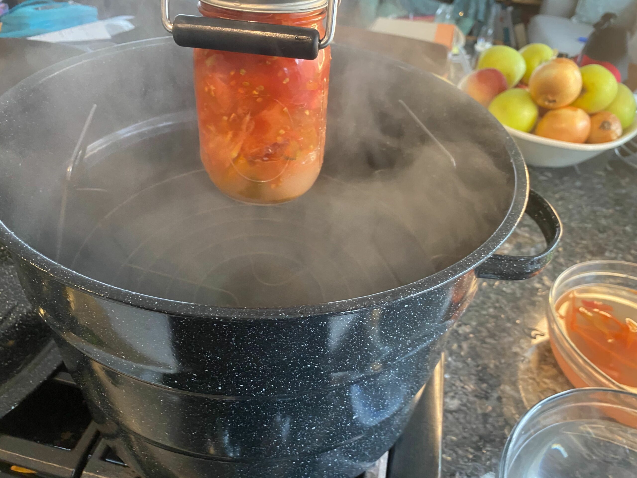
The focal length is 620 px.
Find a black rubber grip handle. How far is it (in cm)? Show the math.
Pixel: (245, 36)
Endpoints: (173, 29), (318, 45)
Span in the image = sqrt((318 - 173)^2 + (45 - 29)^2) = 146 px
Real span ≈ 10.0 cm
Distance = focal length * real span / span in the image = 620 * 10.0 / 146 = 42.5 cm
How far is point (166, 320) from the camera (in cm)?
41.0
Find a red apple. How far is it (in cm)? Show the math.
Pixel: (484, 85)
Endpoints: (459, 88), (505, 82)
Span in the image = sqrt((505 - 459)^2 + (88 - 82)^2) = 46 px
Real span ≈ 6.6 cm
Distance = focal length * real span / span in the image = 620 * 6.6 / 46 = 89.0 cm
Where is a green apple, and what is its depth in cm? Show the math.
Pixel: (515, 109)
Endpoints: (494, 98), (537, 120)
Span in the image = sqrt((537 - 494)^2 + (120 - 98)^2) = 48 px
Real span ≈ 6.4 cm
Distance = focal length * real span / span in the image = 620 * 6.4 / 48 = 82.7 cm
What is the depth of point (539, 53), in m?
0.916
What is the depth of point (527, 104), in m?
0.816
